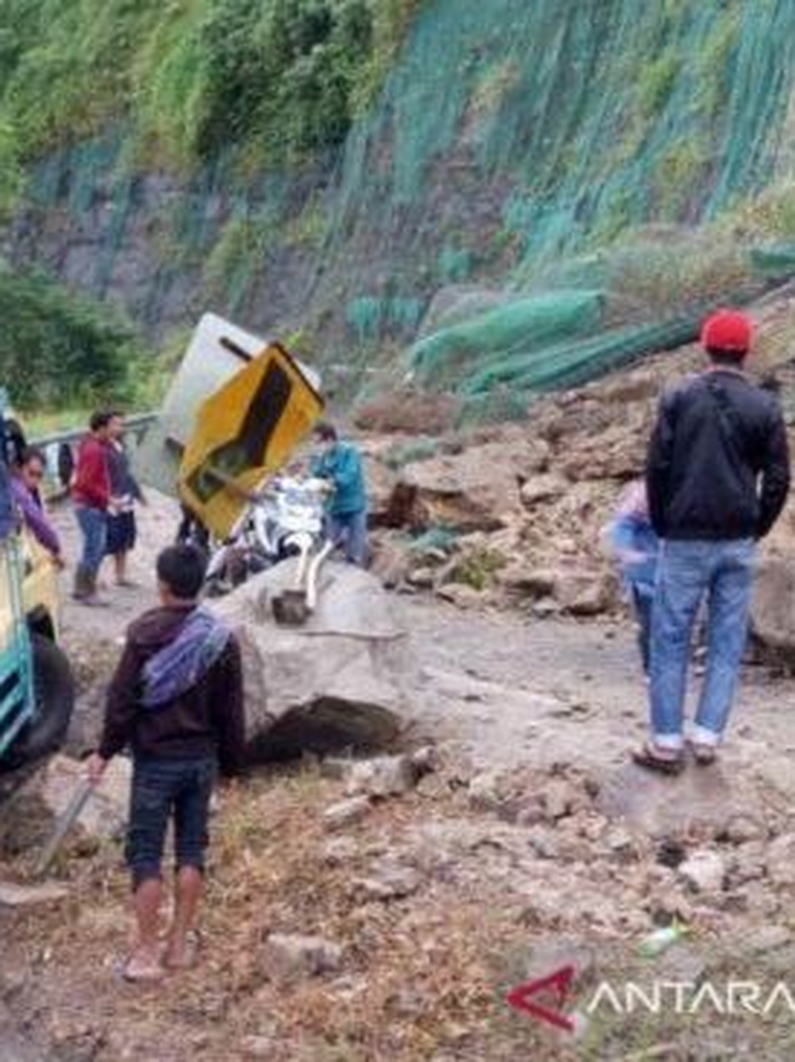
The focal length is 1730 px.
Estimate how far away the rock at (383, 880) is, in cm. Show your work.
Opposite edges: (353, 882), (421, 878)
Physical span ≈ 24.2 cm
Apparent span = √((421 − 353)² + (882 − 878)²) = 68 px
Depth = focal length × physical span / apparent span = 1730 × 24.2 / 68 = 615.7 cm
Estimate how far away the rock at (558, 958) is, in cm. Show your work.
Opposite edges: (526, 959), (593, 952)
Physical span ≈ 21.1 cm
Apparent span = √((593 − 526)² + (959 − 952)²) = 67 px
Depth = focal length × physical span / apparent span = 1730 × 21.1 / 67 = 544.8 cm
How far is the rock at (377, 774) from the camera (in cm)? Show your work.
Opposite edges: (344, 781), (418, 778)
Physical span ≈ 31.3 cm
Apparent span = √((418 − 344)² + (781 − 778)²) = 74 px
Depth = focal length × physical span / apparent span = 1730 × 31.3 / 74 = 731.7 cm
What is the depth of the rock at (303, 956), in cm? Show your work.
Opposite edges: (261, 955), (342, 959)
Physical span ≈ 26.6 cm
Apparent span = √((342 − 261)² + (959 − 955)²) = 81 px
Depth = focal length × physical span / apparent span = 1730 × 26.6 / 81 = 568.1 cm
